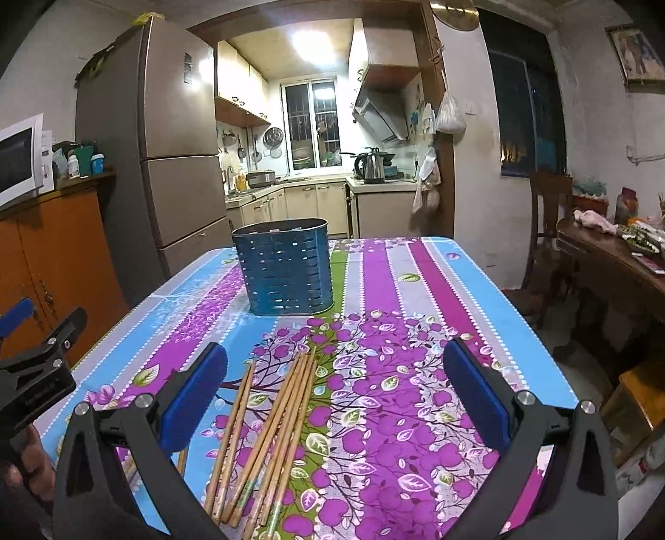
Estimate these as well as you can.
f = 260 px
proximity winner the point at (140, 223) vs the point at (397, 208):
the point at (140, 223)
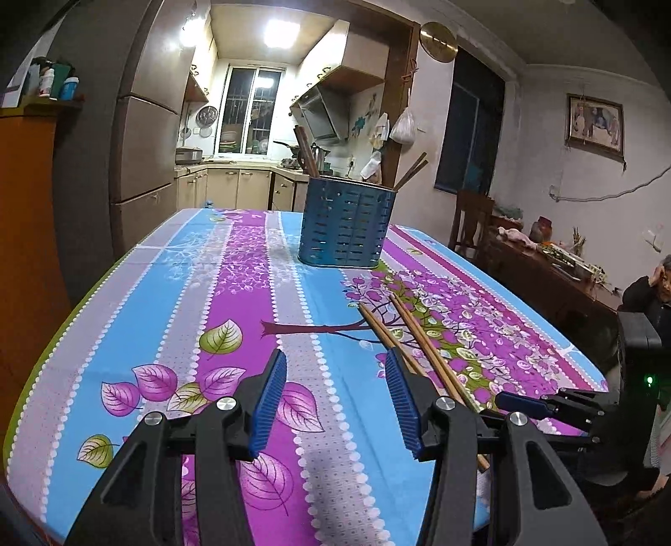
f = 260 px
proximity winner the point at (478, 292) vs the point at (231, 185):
the point at (478, 292)
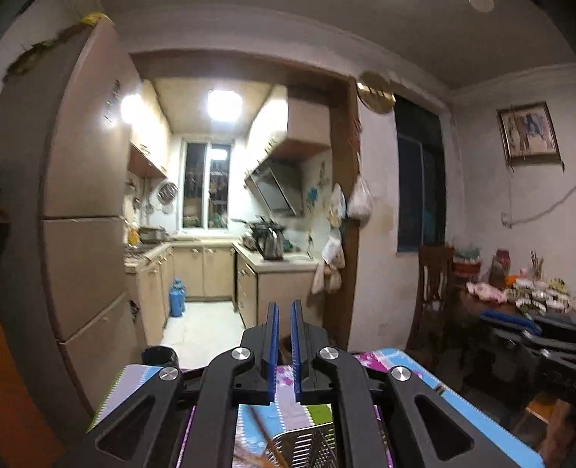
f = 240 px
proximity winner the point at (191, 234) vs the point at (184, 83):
the point at (184, 83)
